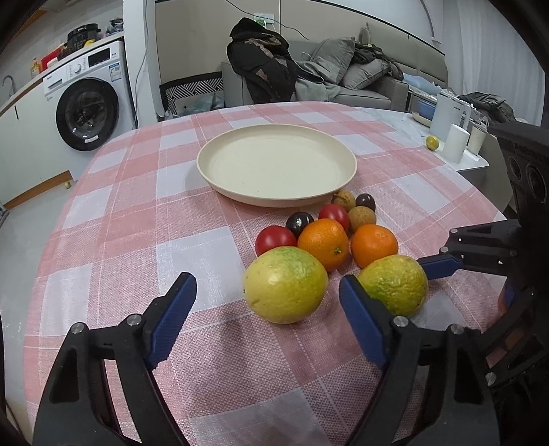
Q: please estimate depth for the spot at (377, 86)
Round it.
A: Depth: 140 centimeters.
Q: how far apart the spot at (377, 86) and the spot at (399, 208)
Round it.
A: About 177 centimeters.
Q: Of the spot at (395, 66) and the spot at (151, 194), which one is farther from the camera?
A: The spot at (395, 66) is further away.
